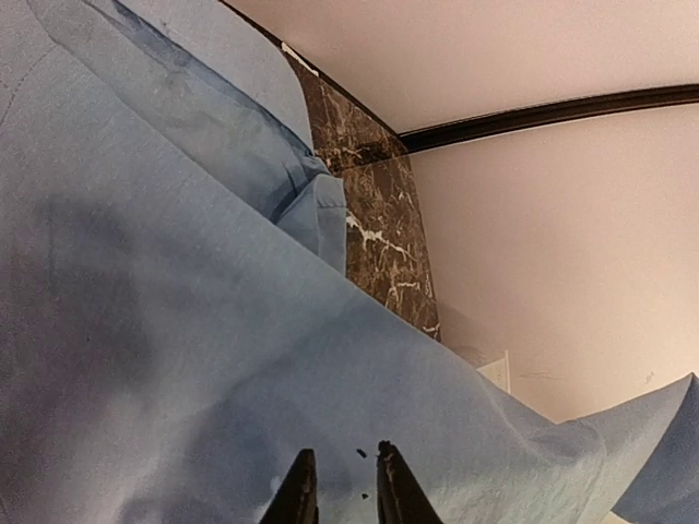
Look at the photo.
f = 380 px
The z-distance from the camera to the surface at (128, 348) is 3.9 in.
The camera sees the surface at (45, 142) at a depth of 3.1 in.
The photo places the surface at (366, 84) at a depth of 16.4 in.
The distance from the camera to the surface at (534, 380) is 23.9 in.
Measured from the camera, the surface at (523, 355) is 24.2 in away.
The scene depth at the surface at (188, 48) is 5.0 in.
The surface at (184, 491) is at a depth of 4.0 in.
